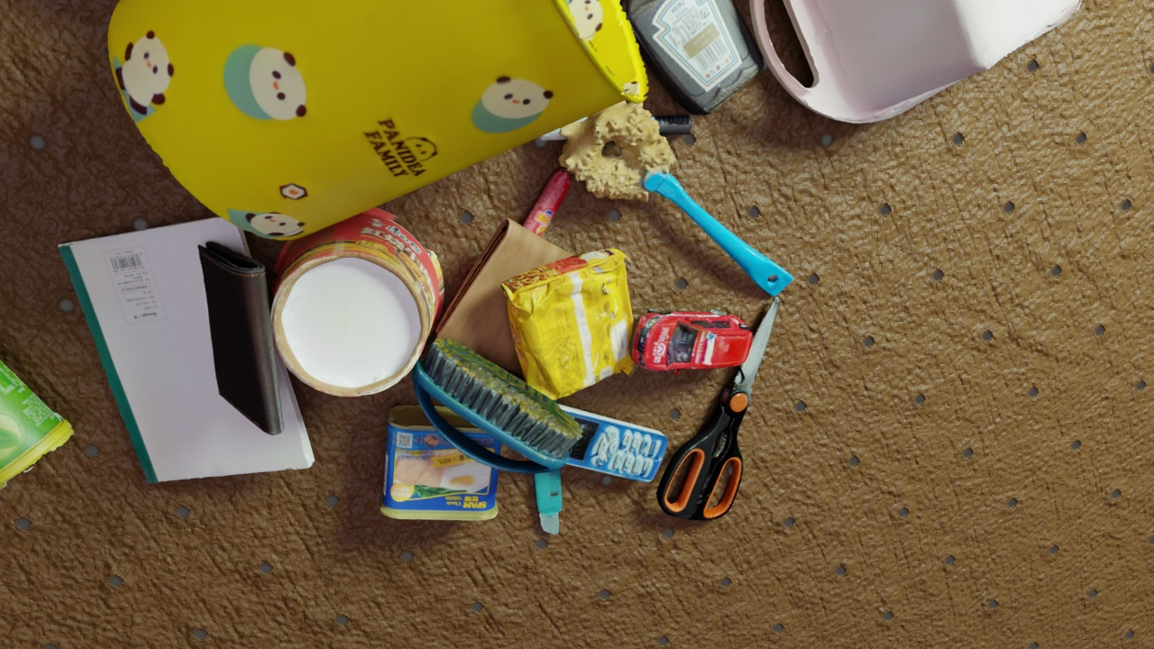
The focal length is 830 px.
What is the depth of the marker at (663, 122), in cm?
67.1
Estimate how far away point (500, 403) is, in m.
0.632
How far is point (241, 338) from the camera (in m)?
0.584
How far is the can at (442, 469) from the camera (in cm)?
71.2
